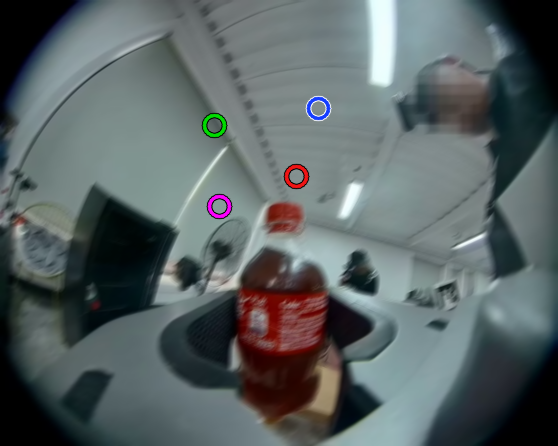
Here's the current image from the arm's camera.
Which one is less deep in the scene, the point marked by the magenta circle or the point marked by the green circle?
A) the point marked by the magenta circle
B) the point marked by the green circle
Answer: B
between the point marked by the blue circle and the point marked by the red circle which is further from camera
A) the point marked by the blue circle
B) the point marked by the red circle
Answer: B
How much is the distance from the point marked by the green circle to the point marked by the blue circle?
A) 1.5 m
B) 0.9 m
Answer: A
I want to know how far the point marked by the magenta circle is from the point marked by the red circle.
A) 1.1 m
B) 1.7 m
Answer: B
